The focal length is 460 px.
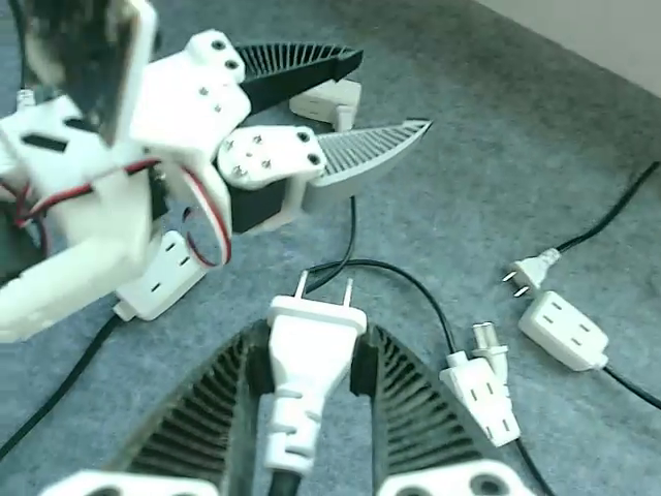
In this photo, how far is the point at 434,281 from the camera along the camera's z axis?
314 mm

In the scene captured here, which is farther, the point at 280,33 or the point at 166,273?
the point at 280,33

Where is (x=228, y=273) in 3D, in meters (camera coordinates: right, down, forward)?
(-0.069, 0.016, 0.294)

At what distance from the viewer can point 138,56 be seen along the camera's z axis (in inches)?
3.80

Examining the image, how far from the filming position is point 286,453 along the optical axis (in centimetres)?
9.9

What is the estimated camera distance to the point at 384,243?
1.044ft

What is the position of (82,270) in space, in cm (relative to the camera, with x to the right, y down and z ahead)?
(-7.6, 0.7, 13.9)

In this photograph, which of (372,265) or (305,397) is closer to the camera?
(305,397)

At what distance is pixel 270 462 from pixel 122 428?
19.5 centimetres

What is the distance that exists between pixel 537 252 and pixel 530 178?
0.061m

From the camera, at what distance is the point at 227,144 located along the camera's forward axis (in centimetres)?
15.6

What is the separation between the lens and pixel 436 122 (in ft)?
1.193

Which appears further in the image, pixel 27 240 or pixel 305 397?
pixel 27 240

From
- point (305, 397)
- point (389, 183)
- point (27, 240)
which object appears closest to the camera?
point (305, 397)

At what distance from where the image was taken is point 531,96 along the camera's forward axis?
0.389 metres

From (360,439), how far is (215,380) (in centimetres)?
19.3

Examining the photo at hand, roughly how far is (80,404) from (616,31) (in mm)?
477

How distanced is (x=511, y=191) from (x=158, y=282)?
10.06 inches

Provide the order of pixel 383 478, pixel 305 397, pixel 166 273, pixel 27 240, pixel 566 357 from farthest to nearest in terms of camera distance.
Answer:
pixel 566 357 → pixel 166 273 → pixel 27 240 → pixel 305 397 → pixel 383 478

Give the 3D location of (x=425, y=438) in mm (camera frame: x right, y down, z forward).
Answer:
(16, 35, 85)

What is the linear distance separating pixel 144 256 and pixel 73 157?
37 mm

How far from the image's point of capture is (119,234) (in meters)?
0.144

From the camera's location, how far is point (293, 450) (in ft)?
0.327
